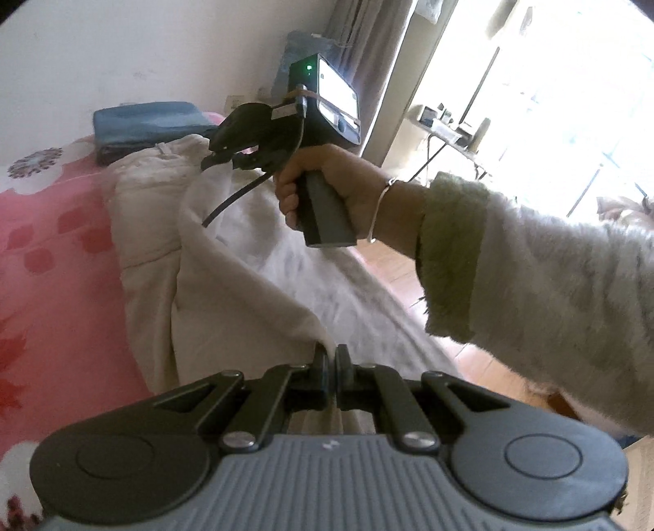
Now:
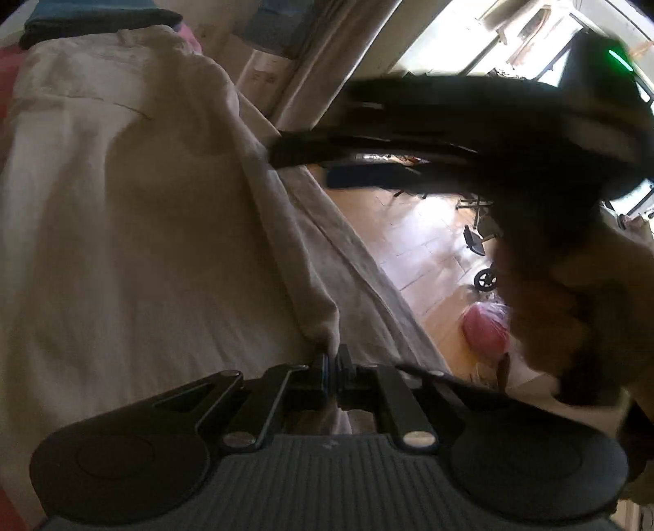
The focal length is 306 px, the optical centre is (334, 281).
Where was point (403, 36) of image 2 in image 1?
[414, 72]
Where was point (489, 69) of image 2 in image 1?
[501, 80]
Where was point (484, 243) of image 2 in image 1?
hidden
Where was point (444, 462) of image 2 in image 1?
on the gripper
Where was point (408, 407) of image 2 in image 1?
on the gripper
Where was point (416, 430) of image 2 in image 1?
on the gripper
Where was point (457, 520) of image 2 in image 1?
on the gripper
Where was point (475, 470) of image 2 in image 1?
on the gripper
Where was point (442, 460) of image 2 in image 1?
on the gripper
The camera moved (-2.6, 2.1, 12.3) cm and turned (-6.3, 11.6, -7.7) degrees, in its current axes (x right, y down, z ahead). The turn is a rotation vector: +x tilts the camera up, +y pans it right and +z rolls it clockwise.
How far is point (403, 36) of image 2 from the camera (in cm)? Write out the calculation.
Match in image 1: (414, 72)
Lens distortion: too large to triangulate
Estimated depth: about 115.6 cm
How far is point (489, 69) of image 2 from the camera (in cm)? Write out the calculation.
Match in image 1: (501, 80)
Lens distortion: too large to triangulate
Estimated depth: about 170.0 cm
